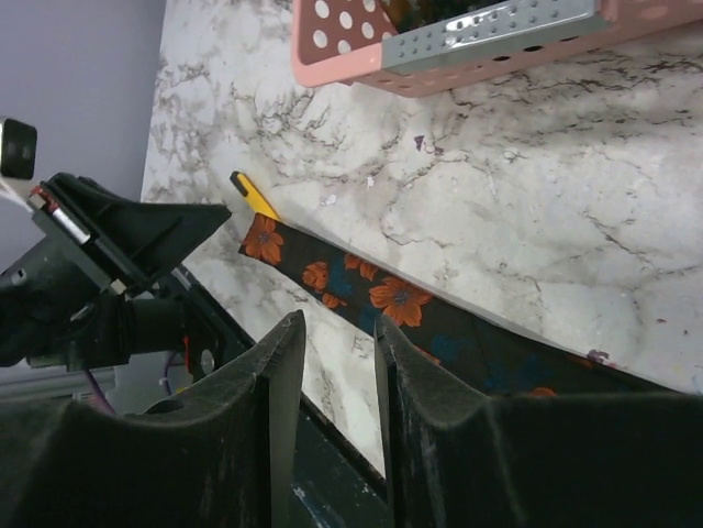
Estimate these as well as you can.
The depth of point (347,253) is 29 cm.
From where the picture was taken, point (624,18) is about 16 cm away.
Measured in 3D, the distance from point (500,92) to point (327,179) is 14 cm.
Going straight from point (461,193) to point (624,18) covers 10 cm.
